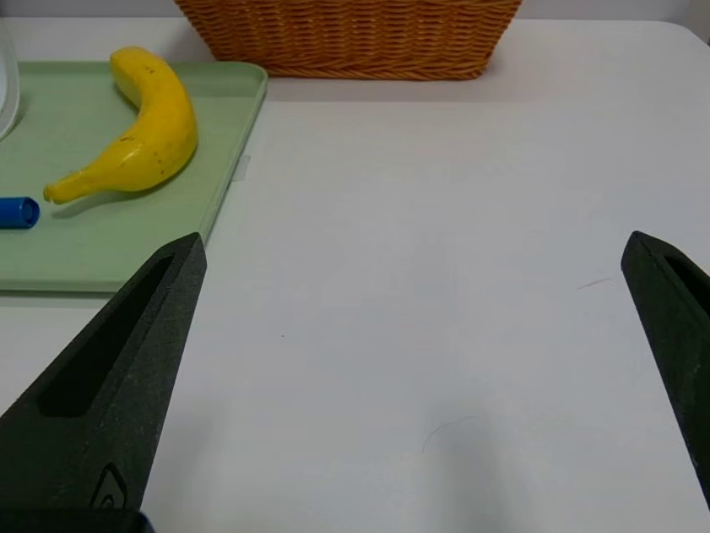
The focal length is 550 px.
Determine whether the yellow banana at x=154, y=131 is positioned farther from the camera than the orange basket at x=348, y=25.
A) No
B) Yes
A
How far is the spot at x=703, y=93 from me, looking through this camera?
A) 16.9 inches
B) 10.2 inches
A
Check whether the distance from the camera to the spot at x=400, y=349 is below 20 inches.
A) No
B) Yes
B
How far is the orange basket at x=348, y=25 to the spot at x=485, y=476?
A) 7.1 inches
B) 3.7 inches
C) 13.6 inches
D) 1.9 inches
C
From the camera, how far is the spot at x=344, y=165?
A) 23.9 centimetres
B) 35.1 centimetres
B
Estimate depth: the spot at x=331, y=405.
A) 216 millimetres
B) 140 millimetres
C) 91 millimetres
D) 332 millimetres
A
